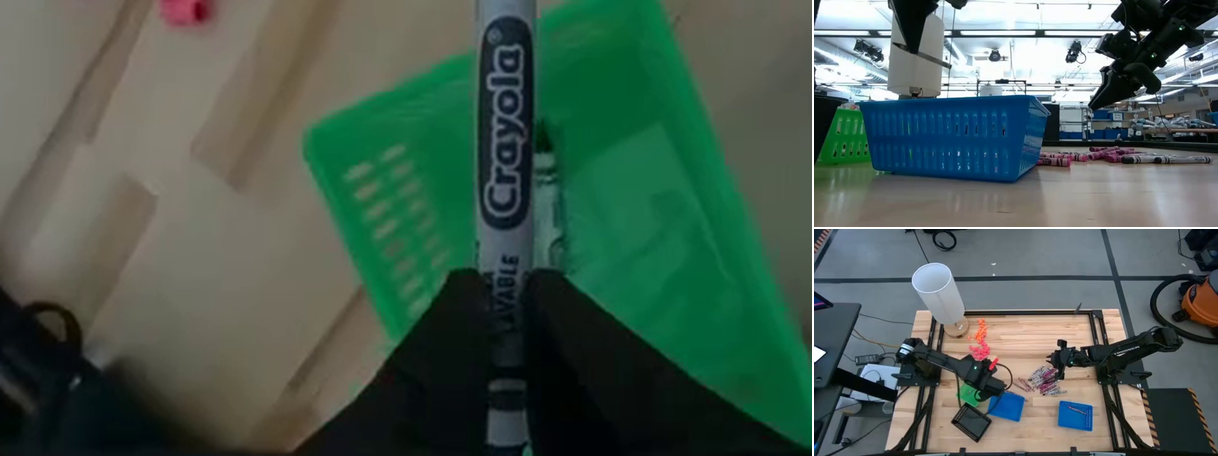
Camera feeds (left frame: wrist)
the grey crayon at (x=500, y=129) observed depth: 10.2 centimetres.
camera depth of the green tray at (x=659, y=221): 25.4 centimetres.
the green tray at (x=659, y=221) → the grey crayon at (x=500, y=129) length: 17.0 centimetres.
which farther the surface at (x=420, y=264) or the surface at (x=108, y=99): The surface at (x=108, y=99).
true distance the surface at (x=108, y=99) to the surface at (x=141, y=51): 2.8 centimetres.
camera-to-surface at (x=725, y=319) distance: 25.5 centimetres.
